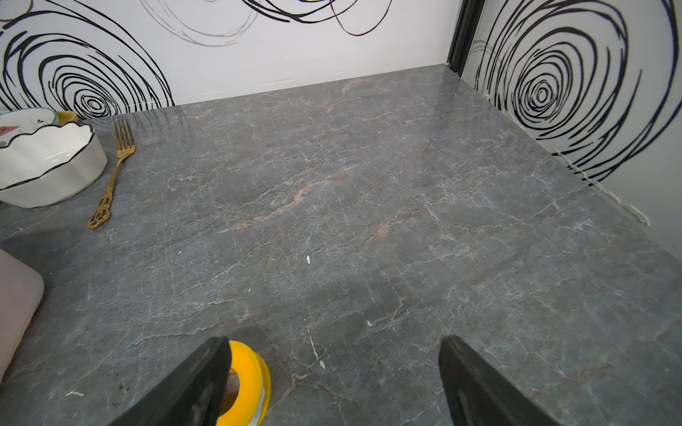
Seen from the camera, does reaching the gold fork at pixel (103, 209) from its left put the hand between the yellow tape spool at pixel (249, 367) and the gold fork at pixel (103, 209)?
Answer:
no
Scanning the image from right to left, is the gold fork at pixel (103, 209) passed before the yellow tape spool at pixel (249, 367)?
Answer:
no
